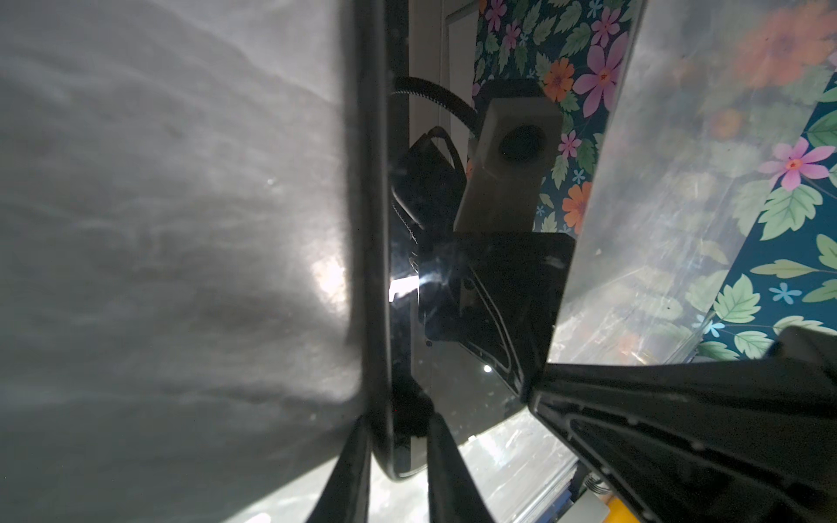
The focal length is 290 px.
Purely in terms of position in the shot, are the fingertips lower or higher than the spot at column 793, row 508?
The fingertips are higher in the shot.
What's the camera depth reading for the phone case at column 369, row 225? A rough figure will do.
Its depth is about 7 cm.
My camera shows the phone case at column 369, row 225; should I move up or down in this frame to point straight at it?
Camera frame says up.
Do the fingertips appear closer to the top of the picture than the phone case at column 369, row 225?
No.
